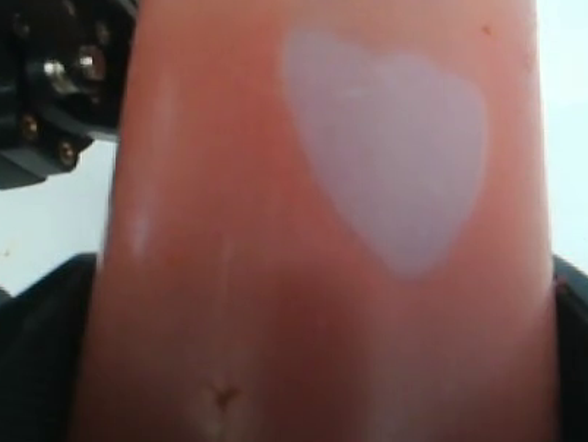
Homework: in the wrist camera image, how far above or below the gripper axis is the bottle seen at (318, 258)? In centimetres, please. Round it.
up: 3 centimeters
Where along the depth axis is the bottle seen at (318, 258), counting from the camera? In centimetres, please. Round it.
about 8 centimeters
